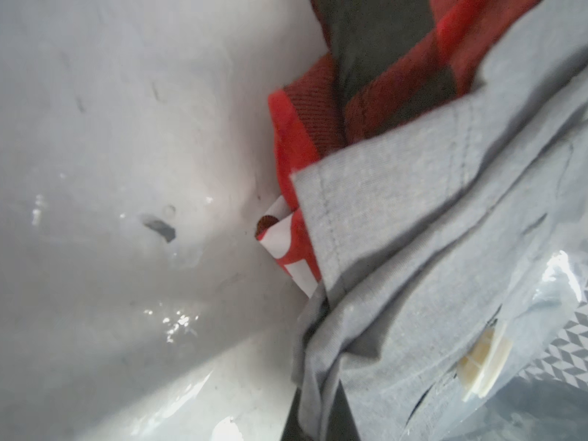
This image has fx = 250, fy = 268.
How far is the spot at pixel column 241, row 71 from where the picture was taken, in cm? Use a full sentence.
As far as I can tell, the spot at pixel column 241, row 71 is 7.5 cm from the camera.
Guess how far the grey shirt at column 428, row 229 is from the lens. [cm] Use a full sentence.
The camera sees the grey shirt at column 428, row 229 at a depth of 7.4 cm.
Distance of the spot at pixel column 17, row 361 from the lens, in cm? Use a full sentence.
From where the picture was taken, the spot at pixel column 17, row 361 is about 6.1 cm away.
